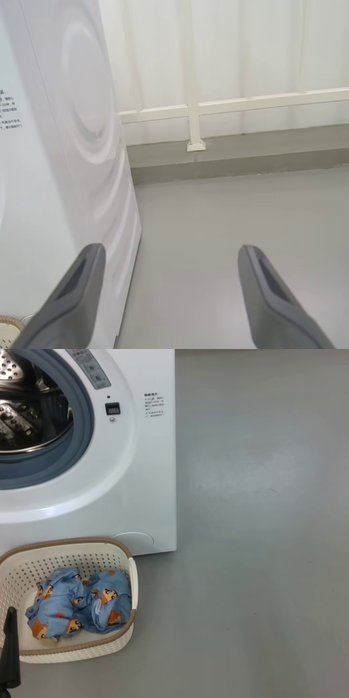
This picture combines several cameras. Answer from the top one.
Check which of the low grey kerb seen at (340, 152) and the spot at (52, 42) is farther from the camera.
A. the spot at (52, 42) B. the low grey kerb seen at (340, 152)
B.
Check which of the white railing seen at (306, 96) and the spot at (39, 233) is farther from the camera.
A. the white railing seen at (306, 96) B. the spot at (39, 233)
A.
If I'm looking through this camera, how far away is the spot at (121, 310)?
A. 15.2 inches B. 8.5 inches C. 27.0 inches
C.
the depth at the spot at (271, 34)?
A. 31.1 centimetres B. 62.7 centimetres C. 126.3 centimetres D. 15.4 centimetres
C.
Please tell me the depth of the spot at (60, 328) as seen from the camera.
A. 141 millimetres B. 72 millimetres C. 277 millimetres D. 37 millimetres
B.
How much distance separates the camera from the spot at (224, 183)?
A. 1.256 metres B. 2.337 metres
A.
